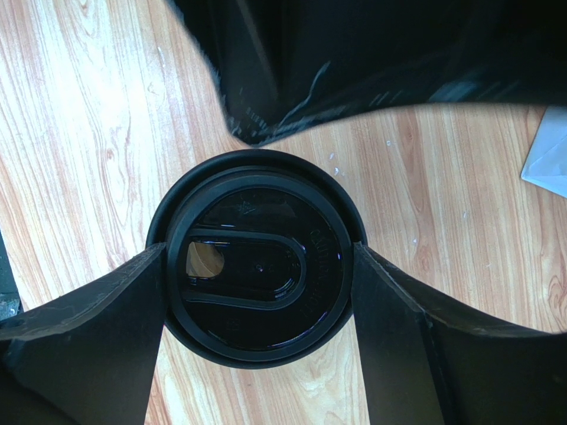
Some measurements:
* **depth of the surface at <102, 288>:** 3.8 inches
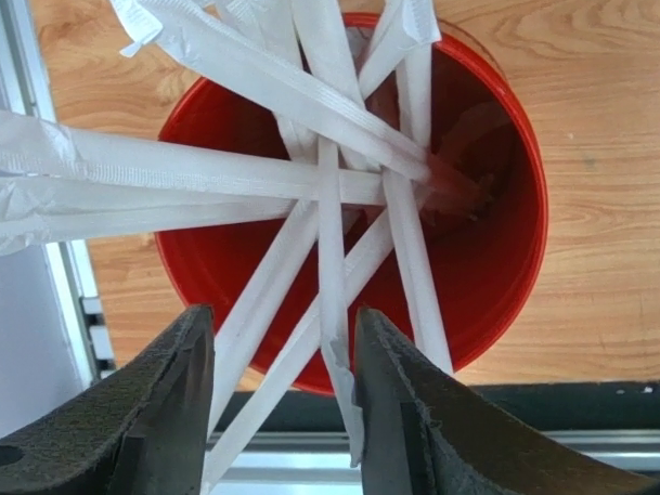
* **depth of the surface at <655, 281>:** 13.0 inches
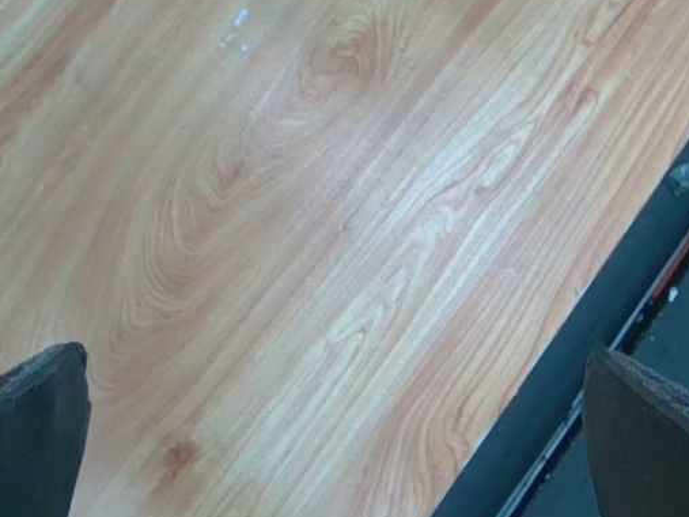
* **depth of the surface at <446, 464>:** 16.7 inches
